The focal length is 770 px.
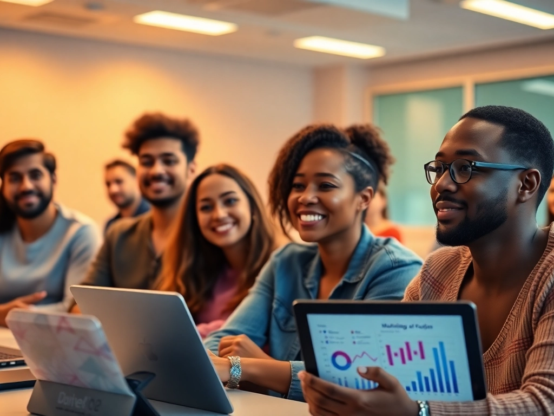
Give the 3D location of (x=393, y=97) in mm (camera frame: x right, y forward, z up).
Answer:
(1211, 7983, 1144)

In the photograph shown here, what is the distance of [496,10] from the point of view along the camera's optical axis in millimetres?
5502

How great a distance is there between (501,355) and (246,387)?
745 mm

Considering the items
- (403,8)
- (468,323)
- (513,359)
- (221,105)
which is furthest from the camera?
(221,105)

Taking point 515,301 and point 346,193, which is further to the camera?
point 346,193

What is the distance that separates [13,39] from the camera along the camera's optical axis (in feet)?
20.5

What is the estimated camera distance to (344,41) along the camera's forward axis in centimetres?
670

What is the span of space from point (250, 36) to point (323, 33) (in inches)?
25.6

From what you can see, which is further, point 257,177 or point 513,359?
point 257,177

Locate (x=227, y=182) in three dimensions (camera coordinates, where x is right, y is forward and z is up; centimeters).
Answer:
(-19, 291, 10)

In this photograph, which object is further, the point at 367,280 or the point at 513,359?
the point at 367,280

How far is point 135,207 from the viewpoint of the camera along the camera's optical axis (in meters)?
5.79

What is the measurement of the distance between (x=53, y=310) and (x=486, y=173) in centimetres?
208

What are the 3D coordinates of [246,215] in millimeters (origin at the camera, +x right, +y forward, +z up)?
(-115, 2902, -30)

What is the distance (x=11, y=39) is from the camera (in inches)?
245

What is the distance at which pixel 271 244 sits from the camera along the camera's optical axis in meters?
2.93

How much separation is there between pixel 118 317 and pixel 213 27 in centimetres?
488

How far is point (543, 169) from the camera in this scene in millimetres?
1635

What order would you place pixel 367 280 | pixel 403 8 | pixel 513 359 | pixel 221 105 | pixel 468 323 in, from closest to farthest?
pixel 468 323
pixel 513 359
pixel 367 280
pixel 403 8
pixel 221 105

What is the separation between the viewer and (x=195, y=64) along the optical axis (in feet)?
24.1

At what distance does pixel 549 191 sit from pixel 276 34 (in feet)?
8.37

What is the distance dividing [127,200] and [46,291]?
8.21ft

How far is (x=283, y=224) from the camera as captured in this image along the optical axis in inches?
105
